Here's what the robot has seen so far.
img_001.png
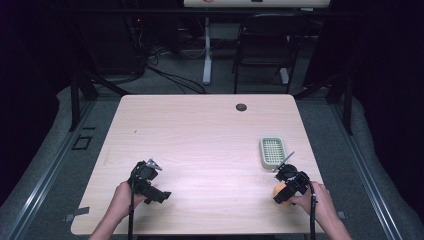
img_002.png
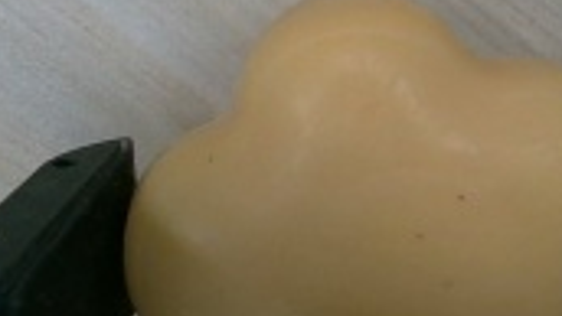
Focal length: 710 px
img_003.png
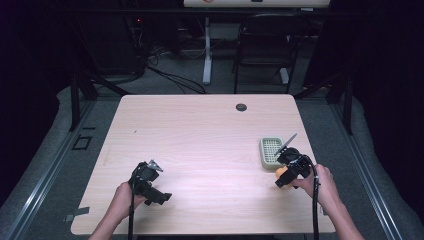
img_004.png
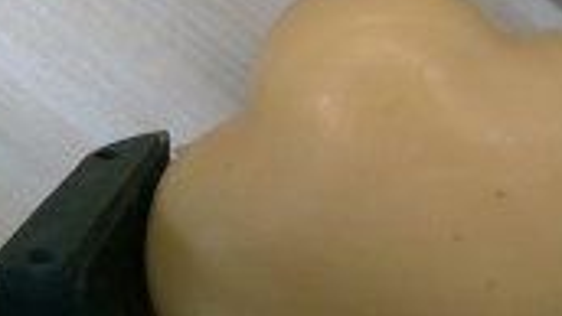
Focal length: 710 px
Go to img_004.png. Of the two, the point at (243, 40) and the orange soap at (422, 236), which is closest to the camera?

the orange soap at (422, 236)

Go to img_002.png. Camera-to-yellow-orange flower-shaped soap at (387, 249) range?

about 0.072 meters

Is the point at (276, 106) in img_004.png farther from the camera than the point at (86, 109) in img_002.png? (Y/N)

N

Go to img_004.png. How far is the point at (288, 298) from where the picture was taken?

about 0.077 meters

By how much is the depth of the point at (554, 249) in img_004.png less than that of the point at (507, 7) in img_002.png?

0.037 meters

